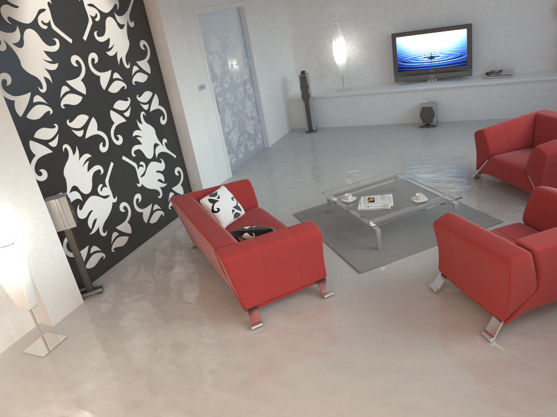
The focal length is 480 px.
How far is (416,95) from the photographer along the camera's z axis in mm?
8667

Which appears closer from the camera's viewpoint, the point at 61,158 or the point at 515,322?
the point at 515,322

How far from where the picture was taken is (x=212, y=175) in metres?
7.00

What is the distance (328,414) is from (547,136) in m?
4.32

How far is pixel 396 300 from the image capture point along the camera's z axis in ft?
13.5

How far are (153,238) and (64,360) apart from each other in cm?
222

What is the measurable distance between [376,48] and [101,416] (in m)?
7.96

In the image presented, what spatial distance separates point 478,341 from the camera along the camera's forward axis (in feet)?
11.5

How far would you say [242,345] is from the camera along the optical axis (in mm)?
3909

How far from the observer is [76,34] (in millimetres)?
5019

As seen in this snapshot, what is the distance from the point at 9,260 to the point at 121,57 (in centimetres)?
277

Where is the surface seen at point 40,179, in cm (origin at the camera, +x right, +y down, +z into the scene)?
(-231, -28, 468)

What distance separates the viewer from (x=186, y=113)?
6.40 m

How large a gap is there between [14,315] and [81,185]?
145 centimetres

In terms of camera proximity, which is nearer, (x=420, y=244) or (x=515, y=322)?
(x=515, y=322)

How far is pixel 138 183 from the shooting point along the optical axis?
5.90 metres

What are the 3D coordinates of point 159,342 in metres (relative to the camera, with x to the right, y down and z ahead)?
(-1.01, 1.15, 4.12)

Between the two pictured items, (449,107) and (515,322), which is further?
(449,107)

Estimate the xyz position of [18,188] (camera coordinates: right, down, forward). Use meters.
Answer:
(-2.29, -0.18, 4.26)

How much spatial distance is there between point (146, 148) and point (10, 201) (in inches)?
81.1

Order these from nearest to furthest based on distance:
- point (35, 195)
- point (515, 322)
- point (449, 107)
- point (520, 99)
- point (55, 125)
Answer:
point (515, 322) → point (35, 195) → point (55, 125) → point (520, 99) → point (449, 107)

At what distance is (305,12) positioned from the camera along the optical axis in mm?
9431

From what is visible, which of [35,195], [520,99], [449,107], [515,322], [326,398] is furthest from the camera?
[449,107]
